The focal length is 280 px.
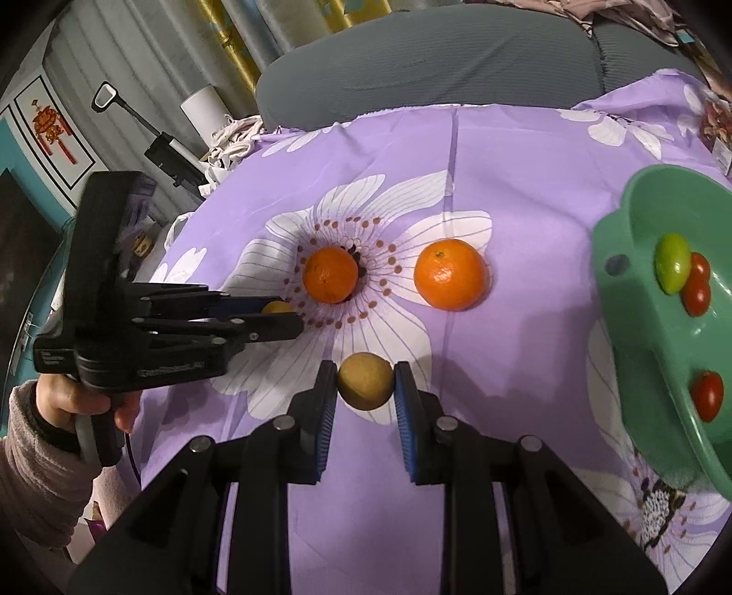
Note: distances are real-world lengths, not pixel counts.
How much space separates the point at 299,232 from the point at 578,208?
24.6 cm

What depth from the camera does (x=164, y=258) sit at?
1.373 feet

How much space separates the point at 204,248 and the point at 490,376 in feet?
1.299

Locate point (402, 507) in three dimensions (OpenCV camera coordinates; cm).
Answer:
(1.8, 10.8, 11.5)

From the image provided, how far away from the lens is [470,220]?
0.181m

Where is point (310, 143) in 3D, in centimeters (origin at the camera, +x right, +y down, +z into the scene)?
(-10.4, -28.2, 44.6)

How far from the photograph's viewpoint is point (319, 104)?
1.658 ft

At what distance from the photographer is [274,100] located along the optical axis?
0.533m

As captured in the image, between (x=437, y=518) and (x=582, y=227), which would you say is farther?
(x=582, y=227)

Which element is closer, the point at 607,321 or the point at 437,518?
the point at 607,321

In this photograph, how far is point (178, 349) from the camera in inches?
4.13

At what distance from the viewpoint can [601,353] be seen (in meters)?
0.101

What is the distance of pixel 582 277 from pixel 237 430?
0.815ft

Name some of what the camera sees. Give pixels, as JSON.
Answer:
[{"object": "green bowl", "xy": [641, 292]}]

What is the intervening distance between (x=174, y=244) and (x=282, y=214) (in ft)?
1.009

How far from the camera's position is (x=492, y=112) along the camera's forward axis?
0.325 metres

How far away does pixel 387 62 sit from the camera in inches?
15.63

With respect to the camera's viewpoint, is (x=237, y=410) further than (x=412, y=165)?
No
